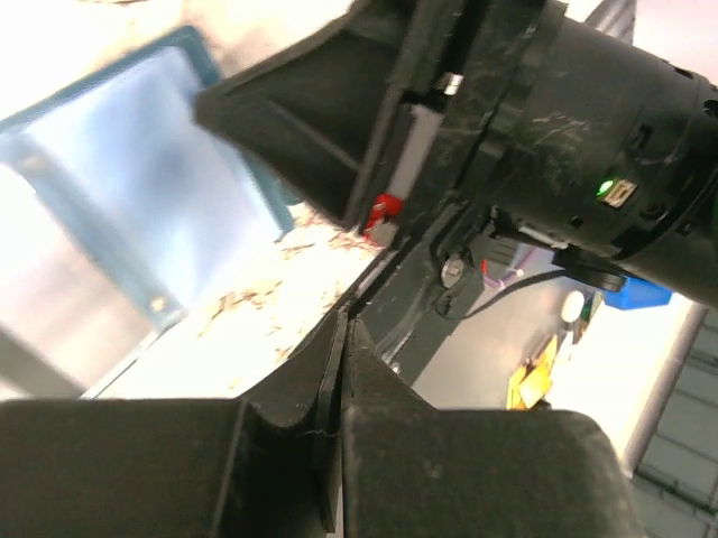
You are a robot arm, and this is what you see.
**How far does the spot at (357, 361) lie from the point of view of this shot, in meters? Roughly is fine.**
In camera coordinates, the spot at (357, 361) has a depth of 0.10 m.

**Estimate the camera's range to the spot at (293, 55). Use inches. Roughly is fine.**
In camera coordinates, the spot at (293, 55) has a depth of 5 in.

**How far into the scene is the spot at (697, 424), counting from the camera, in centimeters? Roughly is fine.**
The spot at (697, 424) lies at roughly 199 cm from the camera.

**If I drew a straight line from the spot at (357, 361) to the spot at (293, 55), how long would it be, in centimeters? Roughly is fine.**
The segment joining the spot at (357, 361) and the spot at (293, 55) has a length of 9 cm.

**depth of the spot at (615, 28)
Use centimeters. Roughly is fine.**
The distance from the camera to the spot at (615, 28) is 49 cm.

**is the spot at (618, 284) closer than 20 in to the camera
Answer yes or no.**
yes

